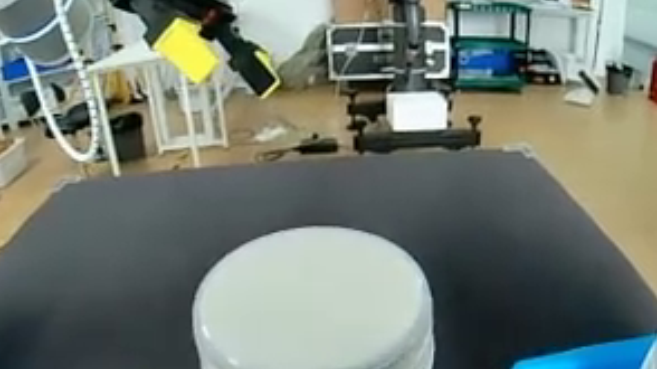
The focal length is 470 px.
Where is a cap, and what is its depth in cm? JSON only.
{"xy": [313, 365], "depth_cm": 6.3}
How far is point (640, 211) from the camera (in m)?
1.96
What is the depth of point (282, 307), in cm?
7.2
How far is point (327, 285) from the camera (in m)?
0.08
